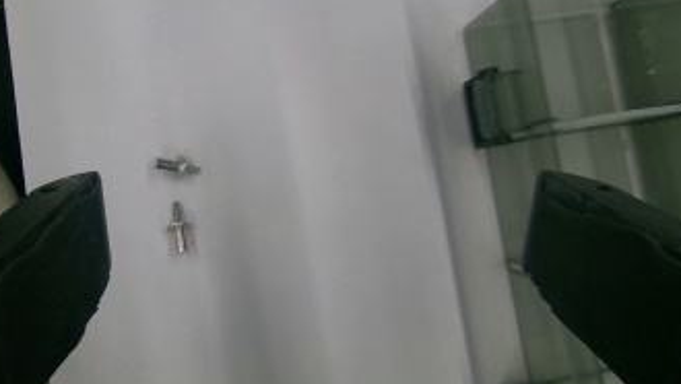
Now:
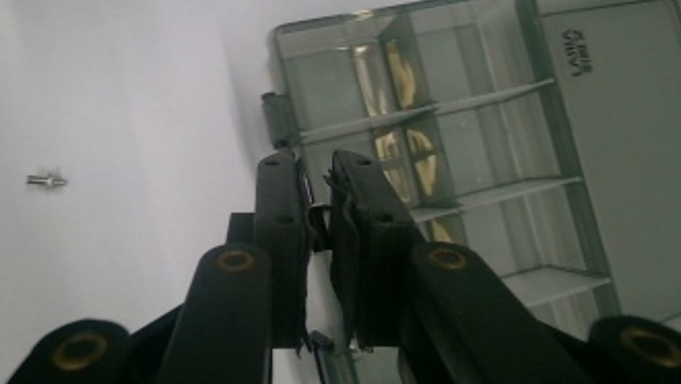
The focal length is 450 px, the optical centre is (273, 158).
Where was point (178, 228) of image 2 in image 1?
[339, 238]
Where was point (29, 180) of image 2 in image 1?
[158, 164]
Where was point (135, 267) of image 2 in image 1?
[282, 286]
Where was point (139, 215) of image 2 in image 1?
[290, 219]
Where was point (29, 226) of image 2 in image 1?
[150, 223]
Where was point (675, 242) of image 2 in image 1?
out of view
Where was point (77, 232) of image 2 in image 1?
[210, 235]
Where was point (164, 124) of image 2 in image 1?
[326, 102]
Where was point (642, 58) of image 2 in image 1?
out of view
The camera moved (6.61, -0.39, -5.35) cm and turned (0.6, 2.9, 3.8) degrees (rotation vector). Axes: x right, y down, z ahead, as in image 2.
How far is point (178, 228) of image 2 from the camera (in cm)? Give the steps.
Match in image 1: (339, 238)
Lens distortion: small
Without the rotation = (339, 238) rotated by (-0.6, -2.9, -3.8) degrees = (321, 239)
Disparity in x = 321 − 178 = 143 px
Pixels from centre = 321 − 273 = 48 px
Depth = (focal length × move right − pixels from centre × move ahead) / disparity = (450 × 6.61 − 48 × (-5.35)) / 143 = (2974.5 − (-256.8)) / 143 = 3231.3 / 143 = 22.6 cm
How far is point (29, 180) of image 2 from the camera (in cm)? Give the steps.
Match in image 1: (158, 164)
Lens distortion: small
Without the rotation = (158, 164) rotated by (-0.6, -2.9, -3.8) degrees = (134, 177)
Disparity in x = 134 − 29 = 105 px
Pixels from centre = 134 − 273 = -139 px
Depth = (focal length × move right − pixels from centre × move ahead) / disparity = (450 × 6.61 − (-139) × (-5.35)) / 105 = (2974.5 − 743.65) / 105 = 2230.85 / 105 = 21.2 cm
